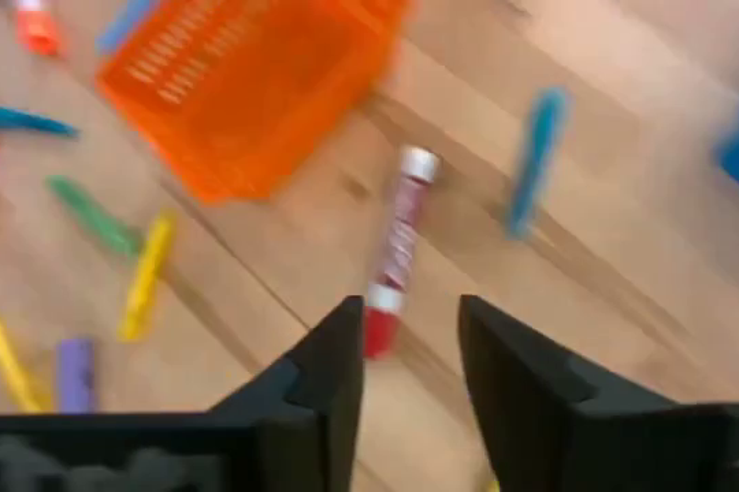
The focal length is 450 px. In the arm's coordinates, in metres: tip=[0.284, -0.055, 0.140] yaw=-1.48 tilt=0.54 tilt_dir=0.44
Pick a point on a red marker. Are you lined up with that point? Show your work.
Red marker: pixel (386, 291)
Going straight down, the gripper lands at: (448, 310)
Offset right in the image ~ -0.034 m
Offset up in the image ~ 0.010 m
Image right, in the arm's axes = (cos(yaw), sin(yaw)) = (cos(-1.48), sin(-1.48)) = (0.091, -0.996)
Image up, in the arm's axes = (-sin(yaw), cos(yaw)) = (0.996, 0.091)
Move = offset right * image right + offset up * image up = -0.034 * (0.091, -0.996) + 0.010 * (0.996, 0.091) = (0.007, 0.035) m
New position = tip + move = (0.284, -0.055) + (0.007, 0.035) = (0.291, -0.020) m
Distance to move = sqrt(0.007**2 + 0.035**2) = 0.036 m
Lined up (within 0.02 m)? 0.036 >= 0.02, so no
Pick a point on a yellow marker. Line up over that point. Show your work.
Yellow marker: pixel (134, 327)
Going straight down, the gripper lands at: (448, 310)
Offset right in the image ~ -0.199 m
Offset up in the image ~ -0.013 m
Image right, in the arm's axes = (cos(yaw), sin(yaw)) = (cos(-1.48), sin(-1.48)) = (0.091, -0.996)
Image up, in the arm's axes = (-sin(yaw), cos(yaw)) = (0.996, 0.091)
Move = offset right * image right + offset up * image up = -0.199 * (0.091, -0.996) + (-0.013) * (0.996, 0.091) = (-0.031, 0.197) m
New position = tip + move = (0.284, -0.055) + (-0.031, 0.197) = (0.253, 0.142) m
Distance to move = sqrt((-0.031)**2 + 0.197**2) = 0.199 m
Lined up before moving (within 0.02 m)? 0.199 >= 0.02, so no
